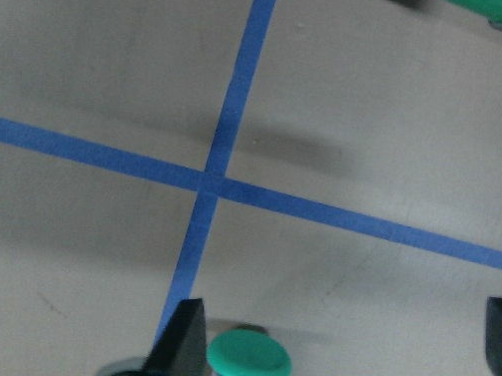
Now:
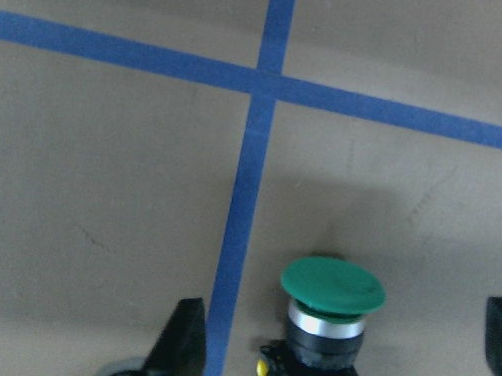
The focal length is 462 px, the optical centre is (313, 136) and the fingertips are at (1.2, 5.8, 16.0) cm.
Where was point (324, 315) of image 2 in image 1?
out of view
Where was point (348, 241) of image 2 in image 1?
[271, 317]
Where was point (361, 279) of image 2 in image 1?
[273, 356]
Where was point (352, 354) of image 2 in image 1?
out of view
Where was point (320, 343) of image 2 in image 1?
out of view
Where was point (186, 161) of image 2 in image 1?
[137, 244]
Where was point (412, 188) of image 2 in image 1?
[328, 275]
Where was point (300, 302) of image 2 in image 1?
[219, 374]
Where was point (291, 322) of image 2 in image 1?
out of view
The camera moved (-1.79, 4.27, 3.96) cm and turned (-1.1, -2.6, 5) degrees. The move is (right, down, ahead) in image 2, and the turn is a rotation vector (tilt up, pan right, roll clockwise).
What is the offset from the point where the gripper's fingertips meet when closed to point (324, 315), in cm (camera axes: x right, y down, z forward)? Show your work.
Same point in image 1: out of view, so can't triangulate
Estimated depth ~ 15.9 cm
Right of the camera = (x - centre x) * depth / focal length = (324 - 313) * 15.9 / 462 = 0.4 cm
Down from the camera = (y - centre y) * depth / focal length = (315 - 136) * 15.9 / 462 = 6.2 cm
From the fingertips = (right, down, depth) - fingertips = (0.4, 6.2, 15.9) - (1.2, 5.8, 16.0) = (-0.8, 0.4, -0.1) cm
Is that point where the fingertips would close? yes
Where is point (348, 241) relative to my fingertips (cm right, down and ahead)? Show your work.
Same point in image 1: (271, 317)
Lens distortion: small
With the camera's turn undone = (271, 317) rotated by (1.1, 2.6, -5) degrees = (308, 308)
Parallax in y = 308 - 241 = 67 px
Pixels from centre = 308 - 136 = 172 px
Depth = (focal length * move down - pixels from centre * move ahead) / parallax = (462 * 4.27 - 172 * 3.96) / 67 = (1972.74 - 681.12) / 67 = 1291.62 / 67 = 19.3 cm
Right of the camera = (x - centre x) * depth / focal length = (348 - 313) * 19.3 / 462 = 1.5 cm
Down from the camera = (y - centre y) * depth / focal length = (241 - 136) * 19.3 / 462 = 4.4 cm
From the fingertips = (right, down, depth) - fingertips = (1.5, 4.4, 19.3) - (1.2, 5.8, 16.0) = (0.3, -1.4, 3.3) cm
Is that point where the fingertips would close? no
